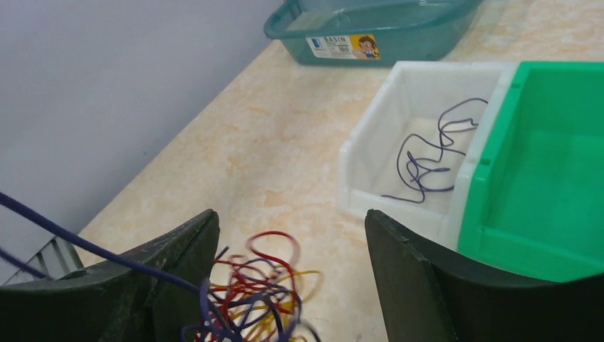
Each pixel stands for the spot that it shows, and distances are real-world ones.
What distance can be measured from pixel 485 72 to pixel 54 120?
2.098 ft

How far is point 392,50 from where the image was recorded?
445 mm

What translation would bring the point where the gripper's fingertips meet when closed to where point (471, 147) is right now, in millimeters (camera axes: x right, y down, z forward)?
(141, -42, 99)

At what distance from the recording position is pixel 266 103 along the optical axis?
566 mm

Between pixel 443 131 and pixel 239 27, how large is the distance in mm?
551

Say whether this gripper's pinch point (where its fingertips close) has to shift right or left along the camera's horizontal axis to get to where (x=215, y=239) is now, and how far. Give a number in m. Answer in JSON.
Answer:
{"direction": "left", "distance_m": 0.036}

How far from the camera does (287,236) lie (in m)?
0.36

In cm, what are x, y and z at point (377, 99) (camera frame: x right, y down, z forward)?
(8.1, -7.9, 33.2)

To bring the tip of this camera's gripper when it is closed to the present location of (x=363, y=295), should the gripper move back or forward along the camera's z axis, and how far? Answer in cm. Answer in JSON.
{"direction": "forward", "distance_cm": 13.8}

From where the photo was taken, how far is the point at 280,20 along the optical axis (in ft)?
2.01

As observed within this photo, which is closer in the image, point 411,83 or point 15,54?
point 411,83

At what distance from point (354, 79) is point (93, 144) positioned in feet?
1.60

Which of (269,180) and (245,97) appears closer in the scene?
(269,180)

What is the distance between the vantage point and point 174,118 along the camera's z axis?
0.66 metres

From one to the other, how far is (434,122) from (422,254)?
1.067 feet

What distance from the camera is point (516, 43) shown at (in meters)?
0.41

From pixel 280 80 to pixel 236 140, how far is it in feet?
0.51

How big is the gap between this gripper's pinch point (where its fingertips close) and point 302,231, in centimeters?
21.6

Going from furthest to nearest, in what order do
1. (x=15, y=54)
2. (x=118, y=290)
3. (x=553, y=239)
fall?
1. (x=15, y=54)
2. (x=553, y=239)
3. (x=118, y=290)

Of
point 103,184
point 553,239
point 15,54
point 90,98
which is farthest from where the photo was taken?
point 103,184

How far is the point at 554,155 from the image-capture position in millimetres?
294

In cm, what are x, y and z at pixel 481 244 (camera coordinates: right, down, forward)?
(13.9, 5.5, 23.7)

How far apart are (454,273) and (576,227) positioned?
0.856 ft

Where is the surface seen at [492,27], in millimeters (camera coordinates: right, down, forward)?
(281, -215, 450)

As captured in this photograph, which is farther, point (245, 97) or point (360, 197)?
point (245, 97)

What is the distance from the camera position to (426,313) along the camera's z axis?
8.1cm

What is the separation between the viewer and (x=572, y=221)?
0.834ft
